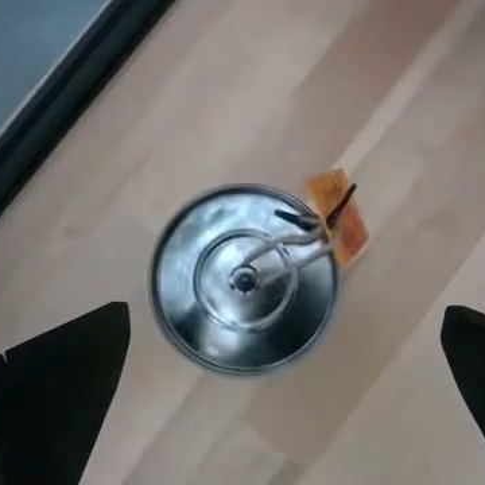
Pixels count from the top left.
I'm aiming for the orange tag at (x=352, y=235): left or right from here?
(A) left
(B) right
B
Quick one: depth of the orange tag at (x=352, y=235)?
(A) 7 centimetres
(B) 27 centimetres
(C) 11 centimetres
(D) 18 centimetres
D
